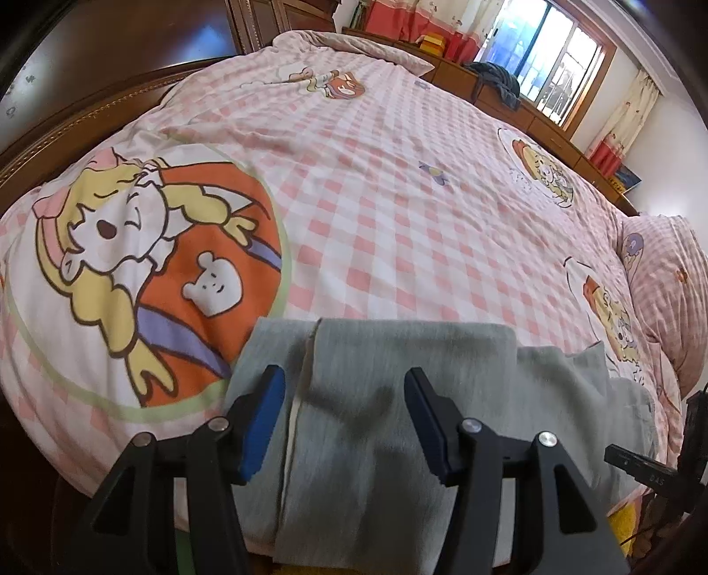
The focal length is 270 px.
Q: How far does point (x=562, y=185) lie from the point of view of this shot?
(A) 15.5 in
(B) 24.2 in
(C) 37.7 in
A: (B) 24.2 in
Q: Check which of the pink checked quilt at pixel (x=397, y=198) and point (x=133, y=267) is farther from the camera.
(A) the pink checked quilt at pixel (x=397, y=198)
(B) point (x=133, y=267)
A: (A) the pink checked quilt at pixel (x=397, y=198)
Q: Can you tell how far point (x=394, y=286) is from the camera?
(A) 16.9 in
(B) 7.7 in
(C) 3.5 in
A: (B) 7.7 in
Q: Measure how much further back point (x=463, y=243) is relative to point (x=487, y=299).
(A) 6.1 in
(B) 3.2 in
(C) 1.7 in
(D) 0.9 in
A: (C) 1.7 in
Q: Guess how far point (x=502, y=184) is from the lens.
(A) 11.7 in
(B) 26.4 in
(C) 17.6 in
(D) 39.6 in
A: (C) 17.6 in
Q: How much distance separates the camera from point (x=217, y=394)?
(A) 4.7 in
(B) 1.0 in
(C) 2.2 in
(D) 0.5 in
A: (A) 4.7 in
